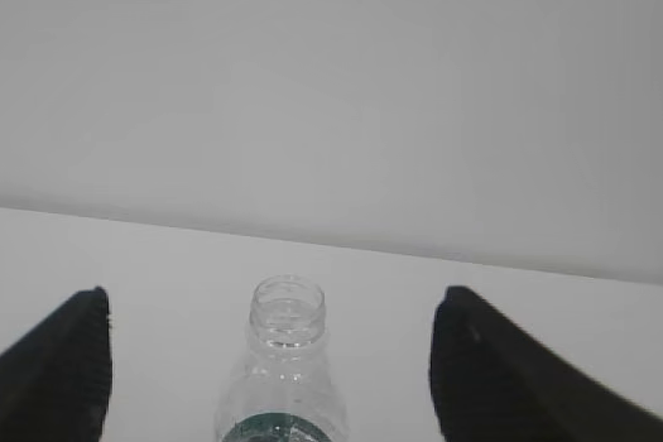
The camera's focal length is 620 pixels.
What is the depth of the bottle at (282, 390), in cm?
26.5
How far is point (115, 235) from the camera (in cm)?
57.4
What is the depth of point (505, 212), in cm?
55.6
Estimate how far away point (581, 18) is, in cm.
46.5
